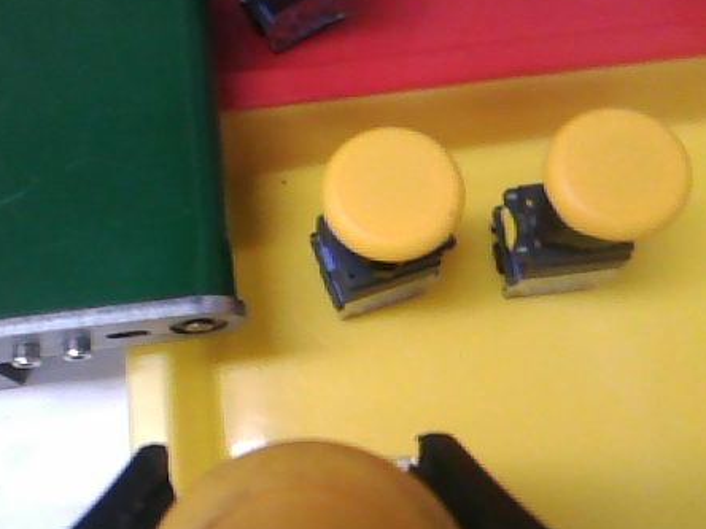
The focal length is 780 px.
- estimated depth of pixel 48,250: 20.8 cm
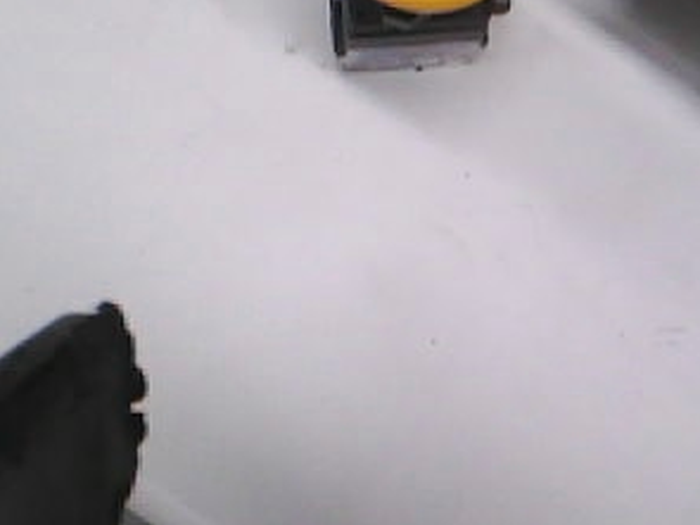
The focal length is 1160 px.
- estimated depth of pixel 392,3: 22.0 cm
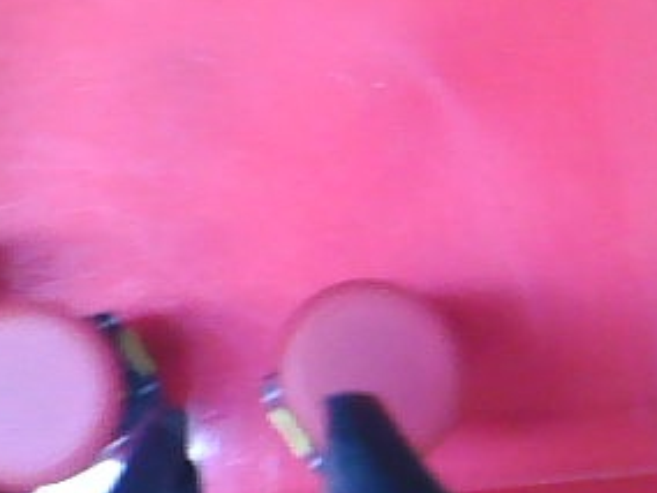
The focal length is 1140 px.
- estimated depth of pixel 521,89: 31.9 cm
